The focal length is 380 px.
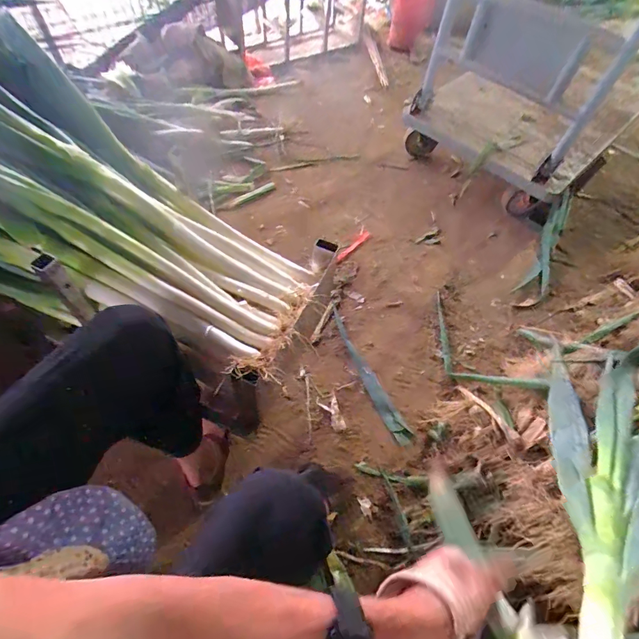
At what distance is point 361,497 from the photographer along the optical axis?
0.75 meters

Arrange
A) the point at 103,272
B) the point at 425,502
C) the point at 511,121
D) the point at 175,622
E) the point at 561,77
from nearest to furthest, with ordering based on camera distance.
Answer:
the point at 175,622
the point at 103,272
the point at 425,502
the point at 561,77
the point at 511,121

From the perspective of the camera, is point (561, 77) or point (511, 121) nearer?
point (561, 77)

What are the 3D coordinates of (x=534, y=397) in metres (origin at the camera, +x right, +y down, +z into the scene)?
(0.437, 0.158, 0.776)

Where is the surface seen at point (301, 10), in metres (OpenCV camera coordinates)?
(-0.074, -1.293, 1.603)

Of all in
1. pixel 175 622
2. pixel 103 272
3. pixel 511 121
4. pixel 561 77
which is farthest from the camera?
pixel 511 121

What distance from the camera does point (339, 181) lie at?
127.7 cm

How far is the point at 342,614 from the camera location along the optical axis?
29.8 centimetres

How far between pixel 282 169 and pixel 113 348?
2.863 feet

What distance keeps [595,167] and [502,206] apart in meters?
0.40

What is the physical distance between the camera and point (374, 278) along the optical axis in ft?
3.48

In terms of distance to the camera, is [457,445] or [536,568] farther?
[457,445]

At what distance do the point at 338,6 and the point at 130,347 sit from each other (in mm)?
1830

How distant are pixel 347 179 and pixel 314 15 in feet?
3.25

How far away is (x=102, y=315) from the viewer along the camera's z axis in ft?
1.98

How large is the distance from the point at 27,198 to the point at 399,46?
1.84m

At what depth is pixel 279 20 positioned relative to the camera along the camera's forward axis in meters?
1.74

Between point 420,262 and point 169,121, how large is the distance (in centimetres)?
96.0

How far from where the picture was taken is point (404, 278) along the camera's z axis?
3.494 ft

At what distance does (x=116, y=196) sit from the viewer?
620 mm

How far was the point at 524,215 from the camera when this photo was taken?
3.812 feet

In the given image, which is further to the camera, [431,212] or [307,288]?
[431,212]

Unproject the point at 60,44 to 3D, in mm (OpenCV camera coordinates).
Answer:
(-1116, -1185, 1651)
